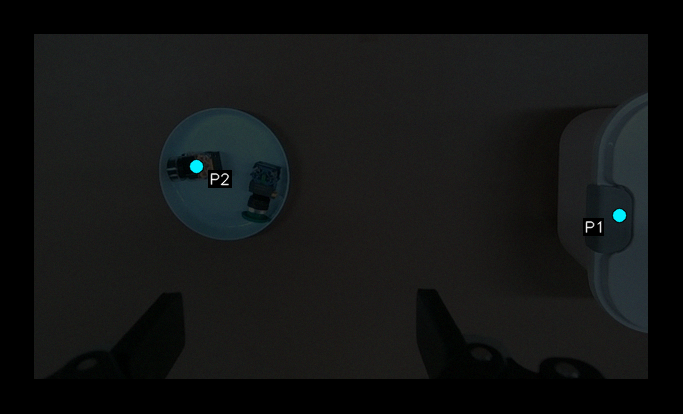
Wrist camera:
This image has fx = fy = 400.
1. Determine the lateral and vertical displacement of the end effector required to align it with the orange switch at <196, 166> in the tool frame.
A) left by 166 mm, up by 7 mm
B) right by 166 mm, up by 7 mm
A
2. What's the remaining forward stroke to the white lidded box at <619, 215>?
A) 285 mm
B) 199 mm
B
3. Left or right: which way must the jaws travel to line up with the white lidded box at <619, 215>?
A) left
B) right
B
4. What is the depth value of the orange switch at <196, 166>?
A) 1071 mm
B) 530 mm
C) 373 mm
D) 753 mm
B
